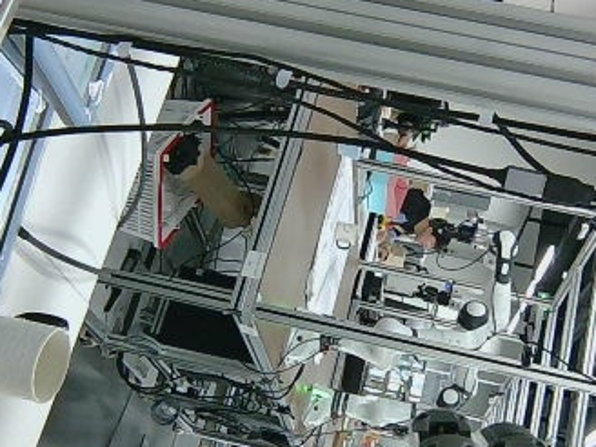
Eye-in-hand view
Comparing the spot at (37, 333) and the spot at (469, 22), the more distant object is the spot at (37, 333).
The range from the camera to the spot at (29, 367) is 91.9 cm.
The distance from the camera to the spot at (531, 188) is 53.4 cm.
